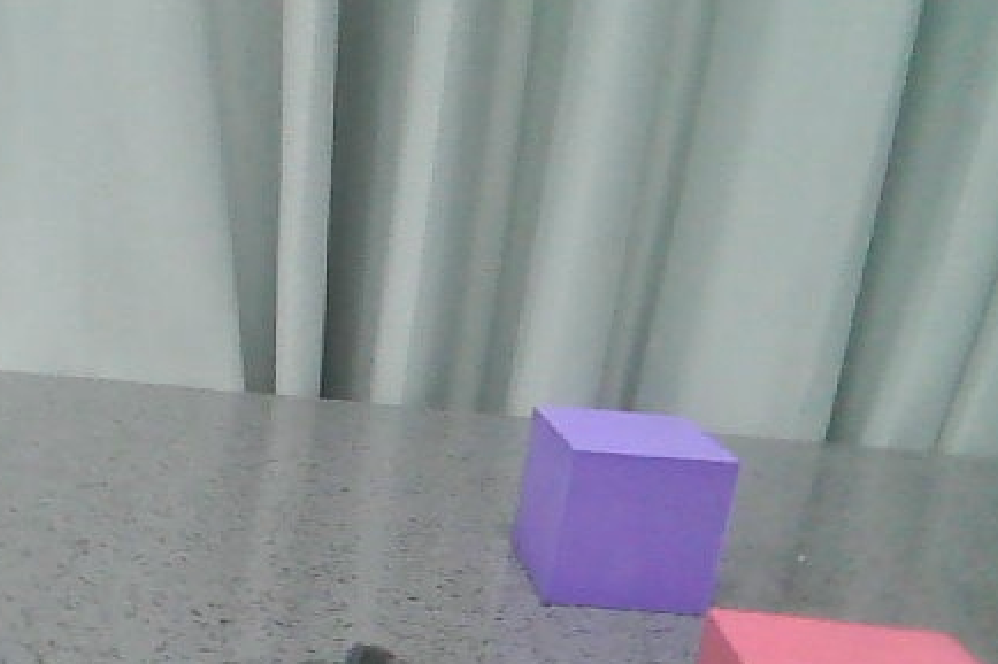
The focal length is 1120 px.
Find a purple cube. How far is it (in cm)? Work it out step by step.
Location: (626, 490)
Endpoints: (520, 501), (727, 519)
Apparent size = √((727 − 520)² + (519 − 501)²) = 208 px
Real size ≈ 7.9 cm
Distance from the camera = focal length × real size / apparent size = 1120 × 7.9 / 208 = 42.5 cm
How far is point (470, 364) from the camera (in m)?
0.71
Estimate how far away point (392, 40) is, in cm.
62.9
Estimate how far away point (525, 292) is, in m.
0.68
